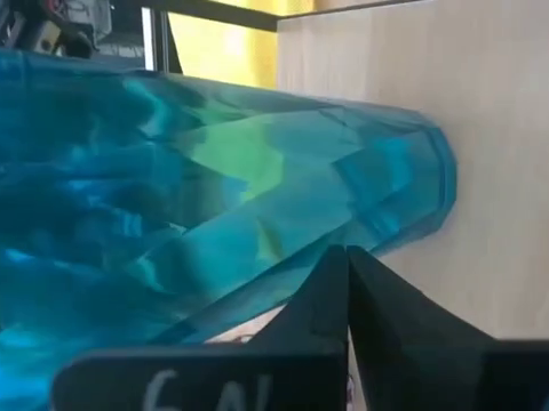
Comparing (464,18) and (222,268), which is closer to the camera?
(222,268)

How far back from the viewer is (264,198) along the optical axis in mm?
108

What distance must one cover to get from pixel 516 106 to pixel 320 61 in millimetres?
110

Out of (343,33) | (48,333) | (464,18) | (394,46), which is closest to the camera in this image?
(48,333)

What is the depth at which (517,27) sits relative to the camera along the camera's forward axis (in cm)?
11.8

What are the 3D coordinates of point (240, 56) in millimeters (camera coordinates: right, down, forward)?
(-29, -131, 329)

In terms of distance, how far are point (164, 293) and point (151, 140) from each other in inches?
1.57

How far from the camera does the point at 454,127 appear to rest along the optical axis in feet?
0.464

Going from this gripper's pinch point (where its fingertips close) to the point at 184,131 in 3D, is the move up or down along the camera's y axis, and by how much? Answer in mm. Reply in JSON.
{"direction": "up", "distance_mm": 39}

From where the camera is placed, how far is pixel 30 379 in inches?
3.29

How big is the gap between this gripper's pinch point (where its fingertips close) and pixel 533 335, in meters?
0.081

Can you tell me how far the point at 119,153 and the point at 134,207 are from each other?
0.014 m

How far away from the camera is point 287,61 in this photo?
0.754 feet

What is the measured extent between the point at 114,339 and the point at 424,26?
0.156 meters

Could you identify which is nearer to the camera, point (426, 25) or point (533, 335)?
point (533, 335)

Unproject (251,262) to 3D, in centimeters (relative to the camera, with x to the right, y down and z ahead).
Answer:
(-0.6, 1.6, 10.3)

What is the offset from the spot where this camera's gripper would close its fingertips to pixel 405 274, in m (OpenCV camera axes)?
(0.042, 0.014, 0.065)

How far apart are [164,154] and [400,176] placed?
0.258 feet

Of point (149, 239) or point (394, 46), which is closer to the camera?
point (149, 239)

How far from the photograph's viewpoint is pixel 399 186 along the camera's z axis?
0.127m

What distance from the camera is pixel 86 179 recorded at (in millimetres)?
95

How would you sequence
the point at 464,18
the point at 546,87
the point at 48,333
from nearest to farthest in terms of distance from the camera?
the point at 48,333
the point at 546,87
the point at 464,18

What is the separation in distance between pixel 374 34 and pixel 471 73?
5.4 centimetres

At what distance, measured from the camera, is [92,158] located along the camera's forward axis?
0.095 m

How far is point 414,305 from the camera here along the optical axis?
7.0 cm

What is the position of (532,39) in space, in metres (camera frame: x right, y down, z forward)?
(0.085, -0.055, 0.114)

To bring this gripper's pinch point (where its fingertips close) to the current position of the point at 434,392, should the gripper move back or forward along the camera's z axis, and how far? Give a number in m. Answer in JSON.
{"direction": "back", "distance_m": 0.062}
